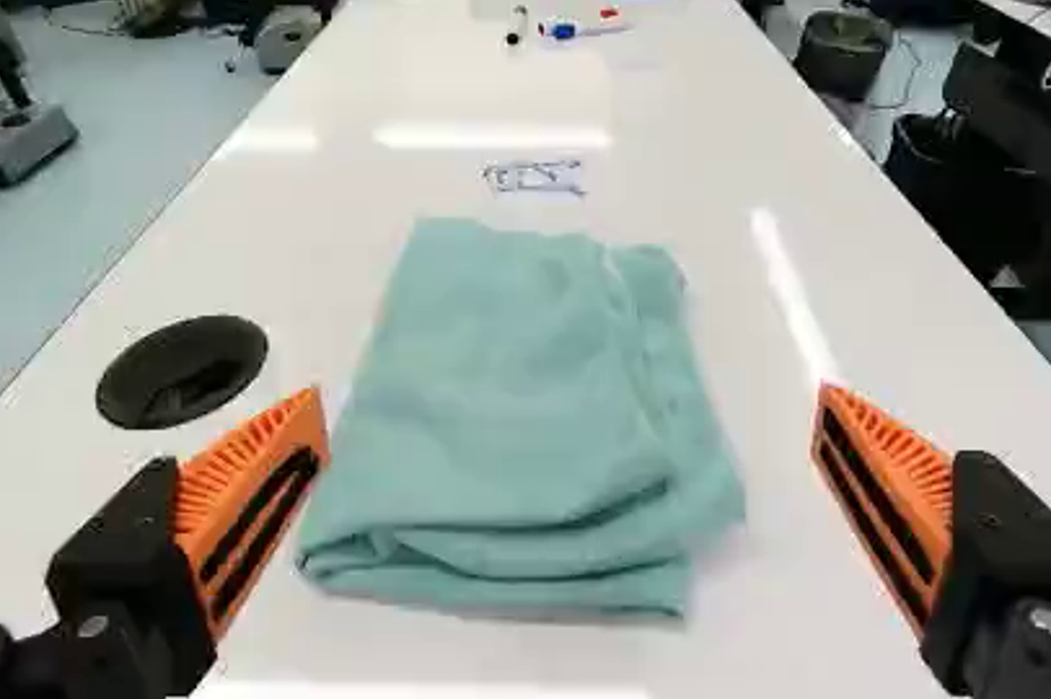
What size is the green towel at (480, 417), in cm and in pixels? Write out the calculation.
Physical span ≈ 17.7 cm
Edge pixels: (344, 401), (730, 448)
Apparent span = sqrt((730 - 344)^2 + (448 - 401)^2) = 389 px
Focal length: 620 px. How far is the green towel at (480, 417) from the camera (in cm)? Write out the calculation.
Distance = focal length * physical span / apparent span = 620 * 17.7 / 389 = 28.2 cm
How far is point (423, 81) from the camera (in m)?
0.679
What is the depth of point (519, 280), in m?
0.369
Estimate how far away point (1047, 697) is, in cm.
9.2
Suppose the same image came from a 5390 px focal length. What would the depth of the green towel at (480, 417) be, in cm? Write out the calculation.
Distance = focal length * physical span / apparent span = 5390 * 17.7 / 389 = 245.3 cm
